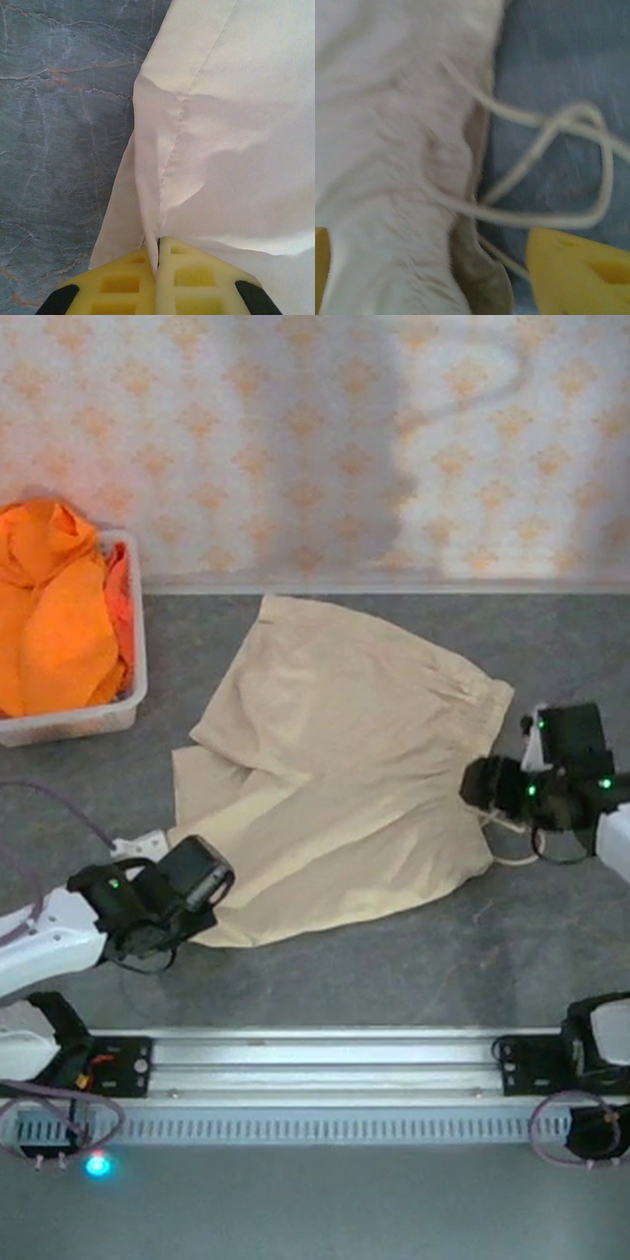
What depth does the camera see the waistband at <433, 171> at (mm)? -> 167 millimeters
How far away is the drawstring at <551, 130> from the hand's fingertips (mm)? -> 110 millimeters
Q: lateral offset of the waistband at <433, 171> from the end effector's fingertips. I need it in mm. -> Right by 2 millimeters
